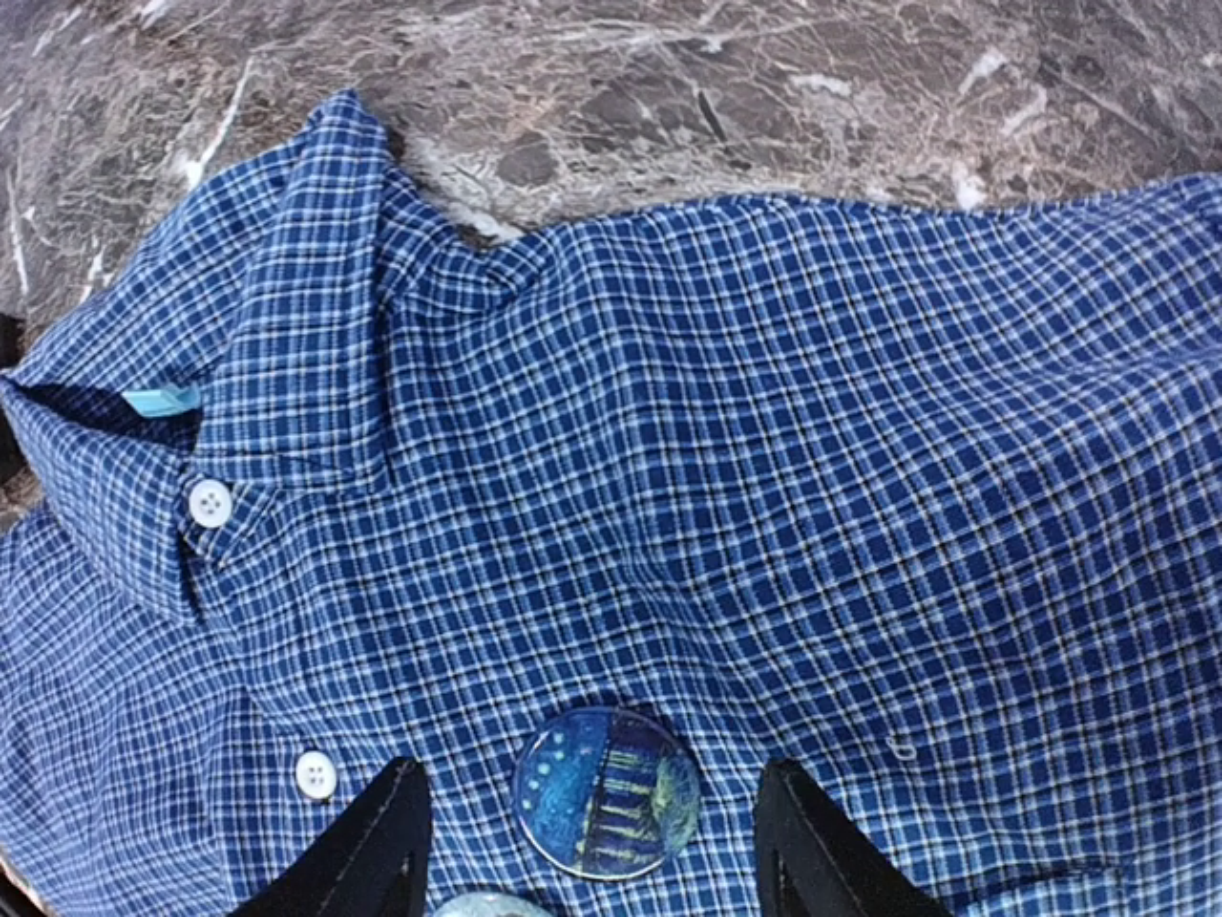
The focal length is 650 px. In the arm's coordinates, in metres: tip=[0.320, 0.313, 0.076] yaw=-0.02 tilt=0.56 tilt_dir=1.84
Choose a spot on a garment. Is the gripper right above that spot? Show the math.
Garment: at (842, 488)
Where the gripper would land: (631, 717)
Error right in the picture ≈ 0.041 m
Error up in the picture ≈ 0.049 m
Picture right, in the arm's axes = (cos(yaw), sin(yaw)) = (cos(-0.02), sin(-0.02)) = (1.000, -0.020)
Picture up, in the arm's axes = (-sin(yaw), cos(yaw)) = (0.020, 1.000)
Move = error right * picture right + error up * picture up = 0.041 * (1.000, -0.020) + 0.049 * (0.020, 1.000) = (0.042, 0.048) m
New position = tip + move = (0.320, 0.313) + (0.042, 0.048) = (0.362, 0.361) m
Distance to move = sqrt(0.042^2 + 0.048^2) = 0.064 m
Lined up (within 0.02 m)? 0.064 >= 0.02, so no
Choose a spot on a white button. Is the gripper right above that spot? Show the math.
White button: at (316, 772)
Where the gripper would land: (631, 717)
Error right in the picture ≈ -0.082 m
Error up in the picture ≈ -0.024 m
Picture right, in the arm's axes = (cos(yaw), sin(yaw)) = (cos(-0.02), sin(-0.02)) = (1.000, -0.020)
Picture up, in the arm's axes = (-sin(yaw), cos(yaw)) = (0.020, 1.000)
Move = error right * picture right + error up * picture up = -0.082 * (1.000, -0.020) + (-0.024) * (0.020, 1.000) = (-0.082, -0.022) m
New position = tip + move = (0.320, 0.313) + (-0.082, -0.022) = (0.238, 0.291) m
Distance to move = sqrt((-0.082)^2 + (-0.022)^2) = 0.085 m
Lined up (within 0.02 m)? 0.085 >= 0.02, so no
